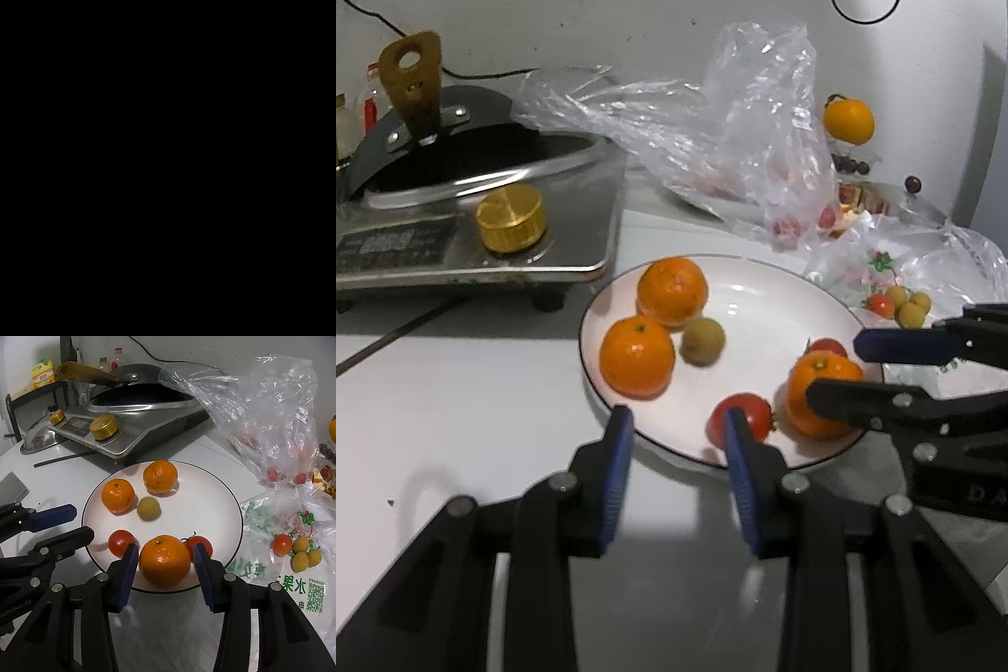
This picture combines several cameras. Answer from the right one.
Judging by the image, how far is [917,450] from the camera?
0.241 feet

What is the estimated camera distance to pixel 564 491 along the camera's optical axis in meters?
0.074

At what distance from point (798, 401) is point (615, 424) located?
0.090 m

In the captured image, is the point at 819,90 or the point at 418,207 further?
the point at 819,90

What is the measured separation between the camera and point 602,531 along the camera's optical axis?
6.9 centimetres

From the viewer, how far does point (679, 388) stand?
0.622ft

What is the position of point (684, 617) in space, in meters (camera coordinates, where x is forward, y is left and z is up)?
(0.104, -0.005, -0.112)

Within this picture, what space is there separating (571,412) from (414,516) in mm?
106

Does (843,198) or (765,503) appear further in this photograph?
(843,198)

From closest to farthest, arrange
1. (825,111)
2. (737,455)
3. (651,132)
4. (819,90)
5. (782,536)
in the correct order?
1. (782,536)
2. (737,455)
3. (651,132)
4. (825,111)
5. (819,90)

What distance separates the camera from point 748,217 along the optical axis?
367mm

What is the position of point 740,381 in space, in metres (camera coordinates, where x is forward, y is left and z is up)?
(0.197, -0.040, -0.027)

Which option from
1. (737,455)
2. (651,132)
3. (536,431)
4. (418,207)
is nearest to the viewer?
(737,455)

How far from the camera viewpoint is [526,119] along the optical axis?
0.310 meters

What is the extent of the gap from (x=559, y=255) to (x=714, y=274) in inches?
4.82

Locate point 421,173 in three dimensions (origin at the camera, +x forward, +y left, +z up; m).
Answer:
(0.224, 0.225, 0.144)

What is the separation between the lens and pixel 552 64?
43.1 cm

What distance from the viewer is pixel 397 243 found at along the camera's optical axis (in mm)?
172

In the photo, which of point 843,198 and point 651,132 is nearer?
point 651,132

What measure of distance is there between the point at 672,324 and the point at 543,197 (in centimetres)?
12.2

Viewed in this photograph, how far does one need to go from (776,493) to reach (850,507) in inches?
0.78

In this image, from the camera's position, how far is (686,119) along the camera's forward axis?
36.7 centimetres

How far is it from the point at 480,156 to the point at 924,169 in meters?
0.964
